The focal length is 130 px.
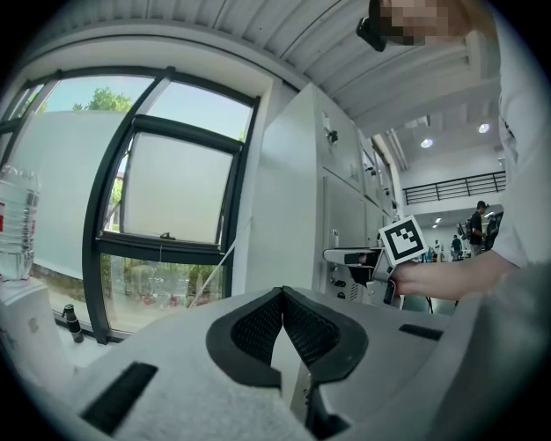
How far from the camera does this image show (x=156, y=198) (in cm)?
74.3

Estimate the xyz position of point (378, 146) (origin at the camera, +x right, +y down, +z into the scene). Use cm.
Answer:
(384.2, -279.0, 388.2)

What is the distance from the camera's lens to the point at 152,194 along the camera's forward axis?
728mm

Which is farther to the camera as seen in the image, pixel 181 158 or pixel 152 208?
pixel 181 158

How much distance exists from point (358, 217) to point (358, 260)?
0.277 metres

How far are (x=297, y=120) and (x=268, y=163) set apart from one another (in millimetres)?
227

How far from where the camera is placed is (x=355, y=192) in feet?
1.465

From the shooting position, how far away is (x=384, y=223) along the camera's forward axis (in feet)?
2.113

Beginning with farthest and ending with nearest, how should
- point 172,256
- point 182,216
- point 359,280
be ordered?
point 182,216
point 172,256
point 359,280

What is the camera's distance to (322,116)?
392mm

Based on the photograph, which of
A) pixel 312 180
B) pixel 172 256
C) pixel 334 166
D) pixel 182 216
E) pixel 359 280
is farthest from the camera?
pixel 182 216

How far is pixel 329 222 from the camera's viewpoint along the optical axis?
1.104 ft

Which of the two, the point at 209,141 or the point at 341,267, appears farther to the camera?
the point at 209,141

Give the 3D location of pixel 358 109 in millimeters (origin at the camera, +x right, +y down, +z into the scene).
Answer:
(1099, -1475, 1284)

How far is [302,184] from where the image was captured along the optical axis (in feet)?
1.210

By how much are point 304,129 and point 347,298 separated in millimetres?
582

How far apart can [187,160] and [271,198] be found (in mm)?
807

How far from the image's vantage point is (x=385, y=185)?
77.5cm

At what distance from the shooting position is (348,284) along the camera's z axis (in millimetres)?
370

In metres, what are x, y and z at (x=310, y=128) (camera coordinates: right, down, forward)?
(0.111, -0.295, 0.371)

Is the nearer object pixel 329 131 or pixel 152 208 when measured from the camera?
pixel 329 131

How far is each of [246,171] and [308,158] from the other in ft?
2.163
